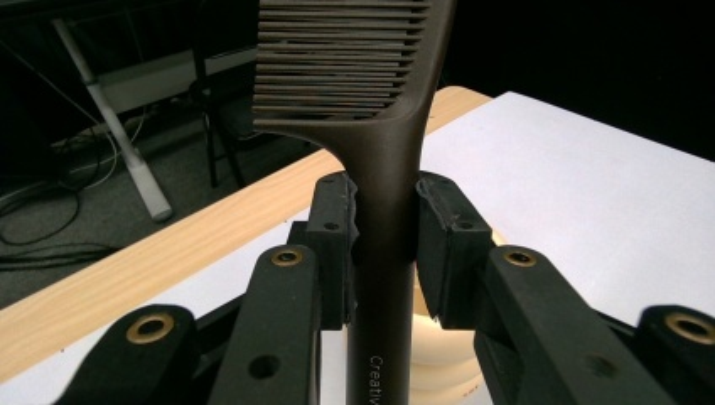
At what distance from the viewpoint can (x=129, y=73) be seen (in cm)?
130.3

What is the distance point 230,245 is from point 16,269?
4.087ft

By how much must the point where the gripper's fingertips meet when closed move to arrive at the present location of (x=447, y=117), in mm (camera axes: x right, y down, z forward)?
(120, -125, 416)

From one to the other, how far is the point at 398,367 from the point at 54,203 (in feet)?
5.617

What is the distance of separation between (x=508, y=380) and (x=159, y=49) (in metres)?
1.907

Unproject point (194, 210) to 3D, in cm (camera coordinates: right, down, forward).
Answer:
(-59.3, 2.7, 132.9)

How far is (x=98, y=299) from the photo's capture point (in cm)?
32.5

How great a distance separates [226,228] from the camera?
0.386m

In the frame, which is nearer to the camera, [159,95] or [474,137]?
[474,137]

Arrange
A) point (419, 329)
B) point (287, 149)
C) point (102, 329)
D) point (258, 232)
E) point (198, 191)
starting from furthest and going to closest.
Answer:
point (287, 149)
point (198, 191)
point (258, 232)
point (102, 329)
point (419, 329)

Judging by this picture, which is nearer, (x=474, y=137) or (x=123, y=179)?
(x=474, y=137)

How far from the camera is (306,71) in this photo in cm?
10.0

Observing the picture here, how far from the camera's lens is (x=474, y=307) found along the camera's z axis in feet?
0.269

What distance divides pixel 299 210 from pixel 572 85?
1.019 metres

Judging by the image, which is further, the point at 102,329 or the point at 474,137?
the point at 474,137

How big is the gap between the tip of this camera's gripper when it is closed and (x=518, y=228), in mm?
274

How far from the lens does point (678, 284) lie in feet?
0.966

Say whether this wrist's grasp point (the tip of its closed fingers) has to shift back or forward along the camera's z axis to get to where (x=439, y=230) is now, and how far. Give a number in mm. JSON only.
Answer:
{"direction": "back", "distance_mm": 28}

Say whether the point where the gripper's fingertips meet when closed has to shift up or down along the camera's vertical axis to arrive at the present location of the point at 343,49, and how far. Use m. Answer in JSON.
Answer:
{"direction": "up", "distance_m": 0.043}

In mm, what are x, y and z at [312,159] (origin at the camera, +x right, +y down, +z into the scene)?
(-58, -56, 472)

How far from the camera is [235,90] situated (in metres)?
1.026

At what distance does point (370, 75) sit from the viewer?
0.325 feet

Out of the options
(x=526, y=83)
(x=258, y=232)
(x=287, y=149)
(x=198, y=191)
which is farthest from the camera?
(x=287, y=149)

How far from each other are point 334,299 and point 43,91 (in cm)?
173.8

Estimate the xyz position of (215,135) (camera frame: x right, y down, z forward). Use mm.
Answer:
(-524, -246, 1342)

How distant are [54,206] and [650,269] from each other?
5.688ft

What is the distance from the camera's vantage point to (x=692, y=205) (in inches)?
14.20
